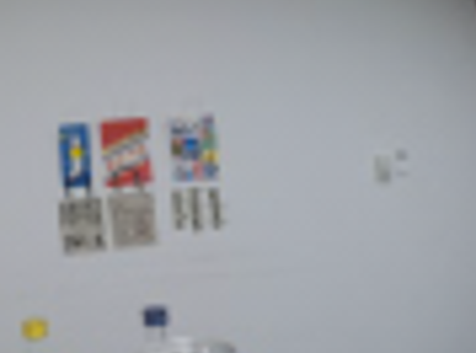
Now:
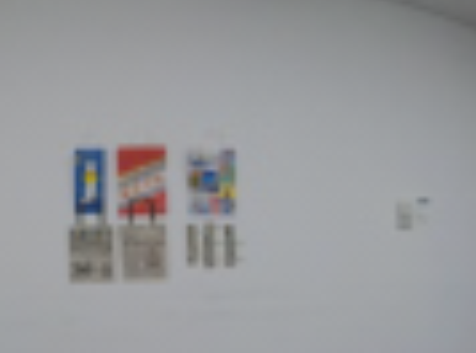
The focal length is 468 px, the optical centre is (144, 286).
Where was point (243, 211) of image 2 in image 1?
[226, 174]
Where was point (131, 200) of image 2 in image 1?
[115, 172]
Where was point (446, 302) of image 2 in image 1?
[430, 252]
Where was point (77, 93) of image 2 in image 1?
[57, 73]
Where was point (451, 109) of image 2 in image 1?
[424, 66]
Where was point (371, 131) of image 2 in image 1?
[345, 90]
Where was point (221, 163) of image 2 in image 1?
[202, 129]
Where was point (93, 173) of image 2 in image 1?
[79, 148]
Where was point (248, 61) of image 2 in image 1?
[221, 30]
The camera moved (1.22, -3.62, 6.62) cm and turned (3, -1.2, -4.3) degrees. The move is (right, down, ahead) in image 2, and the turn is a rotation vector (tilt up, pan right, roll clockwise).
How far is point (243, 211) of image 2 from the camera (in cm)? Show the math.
In image 1: (226, 174)
Lens distortion: small
Without the rotation = (226, 174) rotated by (-3, 1.2, 4.3) degrees = (242, 206)
Shift in y = 206 − 211 = -5 px, too small to triangulate
Depth by eye ≈ 196.5 cm
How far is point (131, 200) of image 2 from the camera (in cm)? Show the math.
In image 1: (115, 172)
Lens distortion: small
Without the rotation = (115, 172) rotated by (-3, 1.2, 4.3) degrees = (133, 196)
Shift in y = 196 − 200 = -4 px, too small to triangulate
Depth by eye ≈ 194.1 cm
